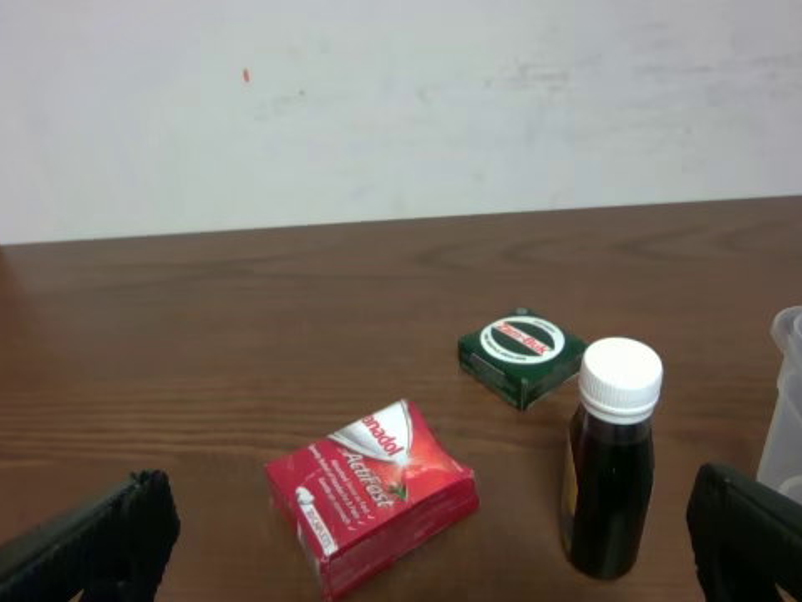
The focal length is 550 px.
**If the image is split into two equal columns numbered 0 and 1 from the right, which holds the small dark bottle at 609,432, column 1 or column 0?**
Column 0

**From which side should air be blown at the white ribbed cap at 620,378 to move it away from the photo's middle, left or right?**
Left

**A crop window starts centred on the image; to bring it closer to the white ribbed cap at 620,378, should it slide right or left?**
Right

